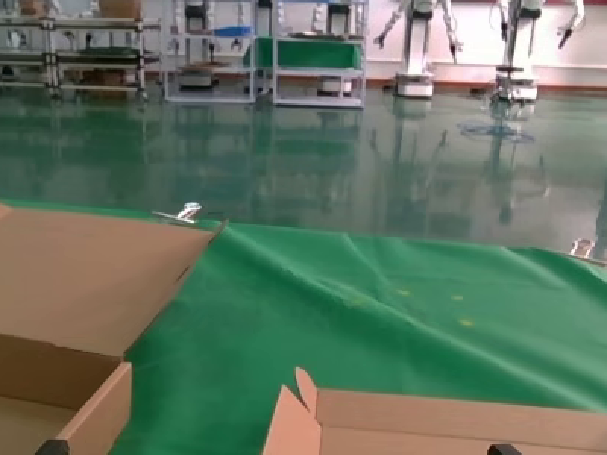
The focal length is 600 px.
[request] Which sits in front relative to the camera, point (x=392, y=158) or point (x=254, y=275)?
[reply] Looks like point (x=254, y=275).
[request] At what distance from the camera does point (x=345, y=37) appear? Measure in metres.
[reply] 4.8 m or so.
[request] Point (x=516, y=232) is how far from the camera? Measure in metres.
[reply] Somewhere near 2.7 m.
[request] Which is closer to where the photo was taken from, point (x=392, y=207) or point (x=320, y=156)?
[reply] Point (x=392, y=207).
